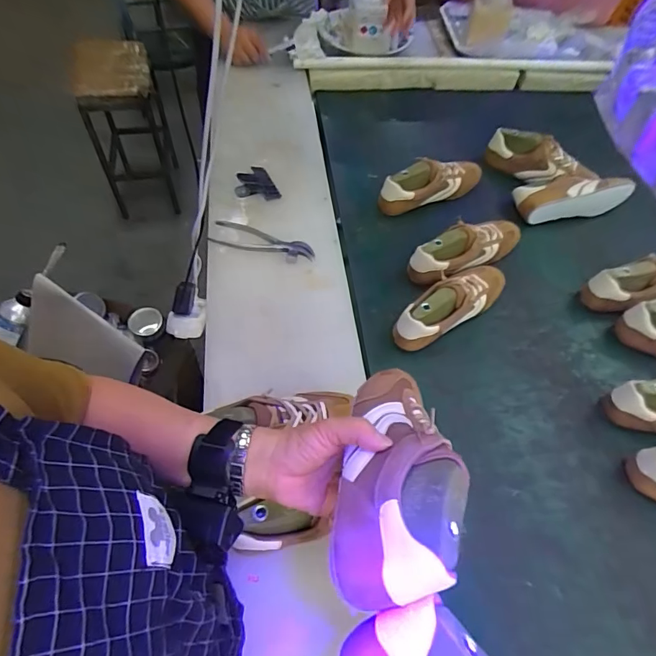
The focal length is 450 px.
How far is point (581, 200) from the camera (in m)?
0.93
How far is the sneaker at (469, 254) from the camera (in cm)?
86.2
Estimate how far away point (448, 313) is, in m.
0.74
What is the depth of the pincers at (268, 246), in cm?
82.7
